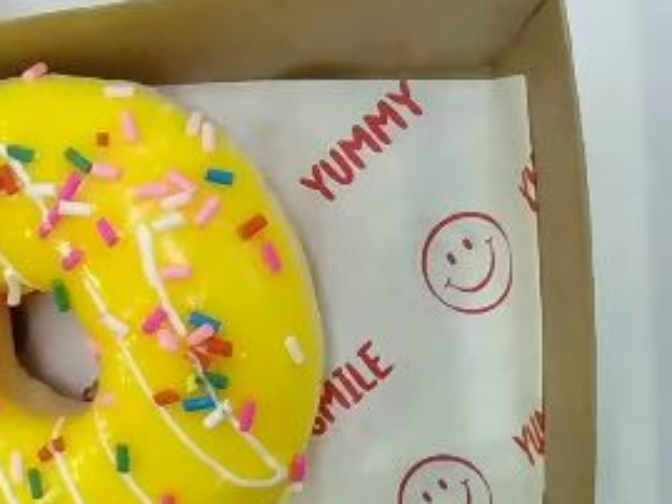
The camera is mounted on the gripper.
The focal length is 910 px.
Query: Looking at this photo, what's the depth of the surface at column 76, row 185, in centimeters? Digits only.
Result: 13
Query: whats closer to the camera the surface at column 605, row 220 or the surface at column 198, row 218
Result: surface at column 198, row 218
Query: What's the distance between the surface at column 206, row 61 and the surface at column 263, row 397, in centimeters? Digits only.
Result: 6
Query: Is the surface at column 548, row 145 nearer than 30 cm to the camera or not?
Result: Yep.
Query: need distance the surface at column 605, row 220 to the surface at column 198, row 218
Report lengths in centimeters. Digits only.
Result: 7
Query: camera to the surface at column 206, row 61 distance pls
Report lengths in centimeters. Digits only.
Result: 15
